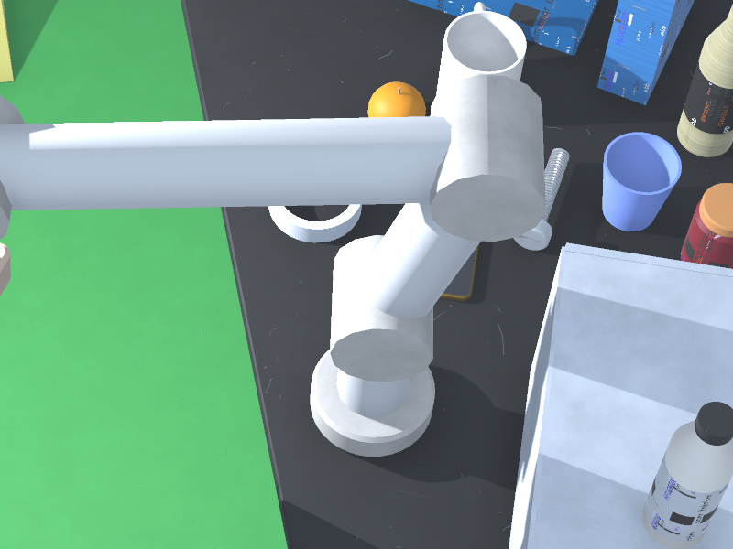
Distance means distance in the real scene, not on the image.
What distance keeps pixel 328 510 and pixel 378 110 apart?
44.3 centimetres

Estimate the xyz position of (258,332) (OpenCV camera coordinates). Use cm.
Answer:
(-10.6, 5.7, 186.1)

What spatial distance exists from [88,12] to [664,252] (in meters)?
1.450

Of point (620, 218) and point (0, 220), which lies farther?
point (620, 218)

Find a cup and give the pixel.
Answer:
(640, 174)

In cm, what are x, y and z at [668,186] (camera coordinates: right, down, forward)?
(30.0, -8.8, 188.7)

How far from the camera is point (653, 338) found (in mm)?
1626

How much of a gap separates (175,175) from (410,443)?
0.443 meters

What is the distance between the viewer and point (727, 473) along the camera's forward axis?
1422 mm

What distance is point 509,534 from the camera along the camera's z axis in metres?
1.756

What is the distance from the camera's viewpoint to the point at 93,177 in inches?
57.87

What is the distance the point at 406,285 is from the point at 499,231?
12.7 cm

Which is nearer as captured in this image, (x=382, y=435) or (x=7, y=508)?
(x=382, y=435)

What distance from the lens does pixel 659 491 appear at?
4.831ft

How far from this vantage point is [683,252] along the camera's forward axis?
6.293 feet

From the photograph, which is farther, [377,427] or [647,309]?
[377,427]

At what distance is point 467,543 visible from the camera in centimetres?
174.9

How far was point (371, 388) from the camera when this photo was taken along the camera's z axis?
1.731 metres
